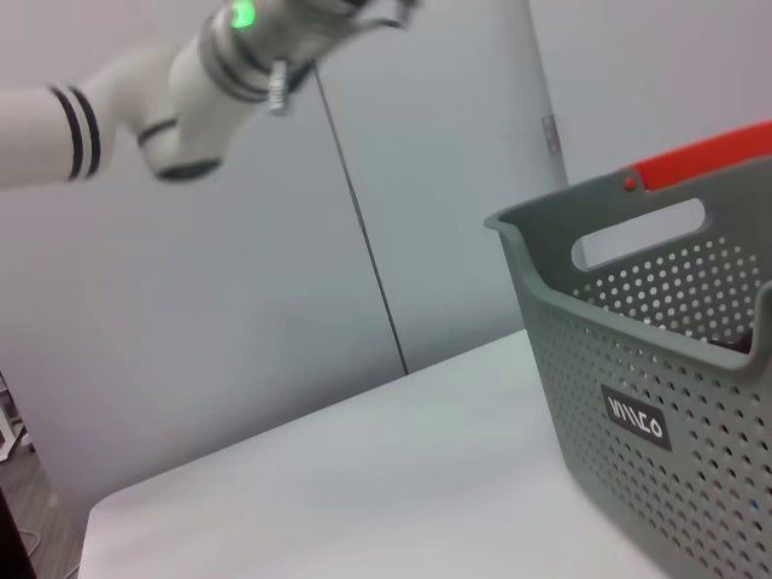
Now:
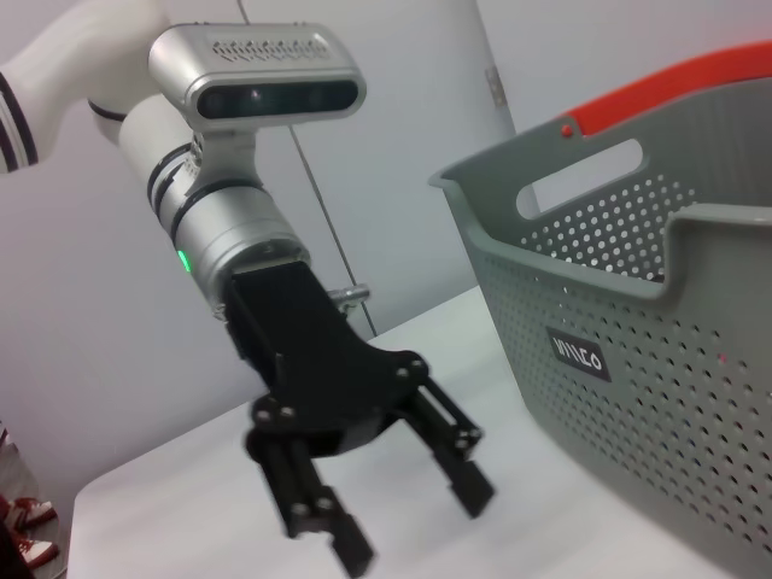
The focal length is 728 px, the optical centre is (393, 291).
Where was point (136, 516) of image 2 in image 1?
[152, 537]
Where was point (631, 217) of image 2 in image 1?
[689, 278]
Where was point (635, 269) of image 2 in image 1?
[688, 332]
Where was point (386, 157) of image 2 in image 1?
[435, 195]
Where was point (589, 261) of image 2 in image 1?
[642, 319]
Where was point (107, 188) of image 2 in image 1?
[157, 203]
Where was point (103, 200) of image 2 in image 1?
[151, 214]
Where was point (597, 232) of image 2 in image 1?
[653, 290]
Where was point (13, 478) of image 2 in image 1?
[25, 479]
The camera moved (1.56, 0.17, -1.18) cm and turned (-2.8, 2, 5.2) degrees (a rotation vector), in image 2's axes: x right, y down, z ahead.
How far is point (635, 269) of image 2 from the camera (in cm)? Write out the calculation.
Match in image 1: (688, 332)
Lens distortion: small
Corrected for the turn = (688, 332) rotated by (2.8, -2, -5.2) degrees = (660, 271)
Disparity in x = 660 − 635 = 25 px
Pixels from centre = 660 − 393 = 267 px
Depth = (focal length × move right − pixels from centre × move ahead) ÷ disparity = (728 × 1.56 − 267 × (-1.18)) ÷ 25 = (1135.68 − (-315.06)) ÷ 25 = 1450.74 ÷ 25 = 58.0 cm
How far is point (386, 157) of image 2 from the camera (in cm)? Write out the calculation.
Match in image 1: (435, 195)
Lens distortion: small
Corrected for the turn = (435, 195) rotated by (2.8, -2, -5.2) degrees = (399, 156)
Disparity in x = 399 − 386 = 13 px
Pixels from centre = 399 − 393 = 6 px
Depth = (focal length × move right − pixels from centre × move ahead) ÷ disparity = (728 × 1.56 − 6 × (-1.18)) ÷ 13 = (1135.68 − (-7.08)) ÷ 13 = 1142.76 ÷ 13 = 87.9 cm
